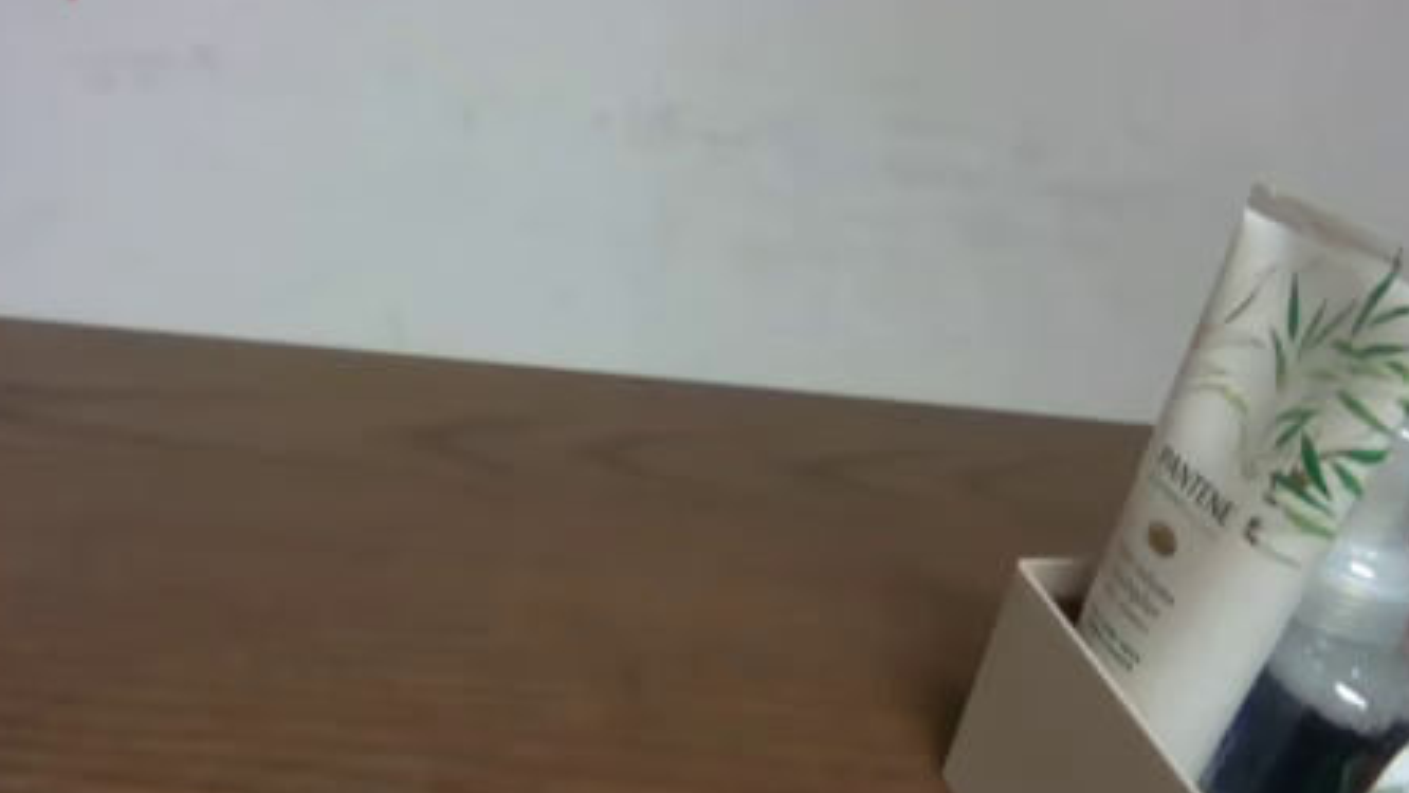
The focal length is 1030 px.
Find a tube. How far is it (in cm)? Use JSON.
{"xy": [1328, 328], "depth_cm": 22.8}
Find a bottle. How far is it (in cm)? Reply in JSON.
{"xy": [1334, 712], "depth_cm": 27.5}
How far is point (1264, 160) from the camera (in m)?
0.604
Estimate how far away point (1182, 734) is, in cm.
28.1
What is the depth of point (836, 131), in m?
0.553
